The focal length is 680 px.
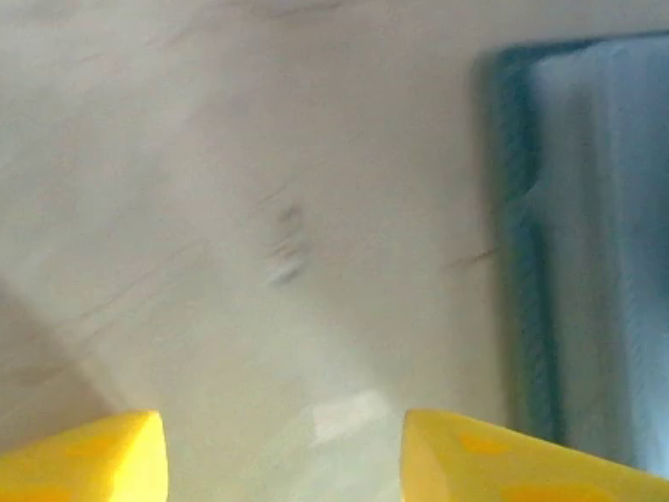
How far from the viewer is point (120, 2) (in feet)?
0.29

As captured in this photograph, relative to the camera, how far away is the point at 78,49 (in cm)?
8.5

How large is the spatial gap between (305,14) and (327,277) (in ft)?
0.13

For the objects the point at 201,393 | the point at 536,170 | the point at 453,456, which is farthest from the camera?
the point at 536,170

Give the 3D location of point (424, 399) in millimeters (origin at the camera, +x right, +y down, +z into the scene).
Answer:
(15, 25, 119)

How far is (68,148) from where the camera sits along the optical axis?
0.09m

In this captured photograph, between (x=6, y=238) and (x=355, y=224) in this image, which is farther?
(x=355, y=224)

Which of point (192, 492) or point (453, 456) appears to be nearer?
point (453, 456)

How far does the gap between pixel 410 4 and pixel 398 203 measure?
3.3cm

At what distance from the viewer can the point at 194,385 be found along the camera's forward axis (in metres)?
0.10

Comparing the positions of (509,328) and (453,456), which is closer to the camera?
(453,456)

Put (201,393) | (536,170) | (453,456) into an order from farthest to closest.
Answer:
1. (536,170)
2. (201,393)
3. (453,456)

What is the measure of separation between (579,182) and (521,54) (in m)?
0.03

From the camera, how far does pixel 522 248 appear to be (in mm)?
126

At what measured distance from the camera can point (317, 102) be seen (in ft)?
0.34

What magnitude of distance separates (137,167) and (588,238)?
8.2 cm

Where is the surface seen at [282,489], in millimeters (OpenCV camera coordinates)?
(-8, 36, 108)

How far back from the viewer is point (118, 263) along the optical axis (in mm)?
91

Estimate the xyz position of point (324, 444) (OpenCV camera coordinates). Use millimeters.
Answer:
(-2, 30, 110)

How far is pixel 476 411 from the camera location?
125 millimetres

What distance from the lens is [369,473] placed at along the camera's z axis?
0.378 feet

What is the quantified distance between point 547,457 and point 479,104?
6.3cm

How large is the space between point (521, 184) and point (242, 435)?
0.214 feet
